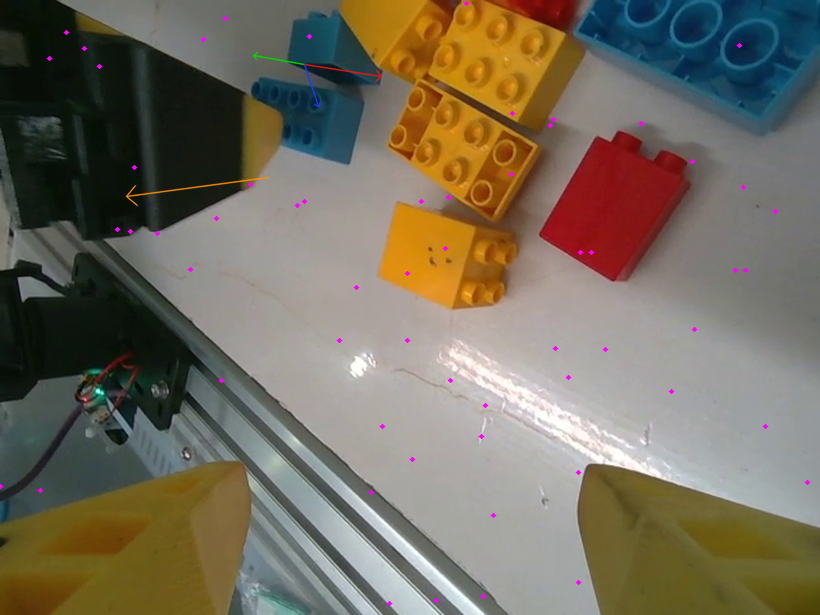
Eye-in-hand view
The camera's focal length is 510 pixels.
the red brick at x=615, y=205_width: 3.3 cm.
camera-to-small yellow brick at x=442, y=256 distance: 18.6 cm.
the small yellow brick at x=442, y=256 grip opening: 3.2 cm.
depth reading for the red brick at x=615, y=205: 16.3 cm.
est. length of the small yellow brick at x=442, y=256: 5.0 cm.
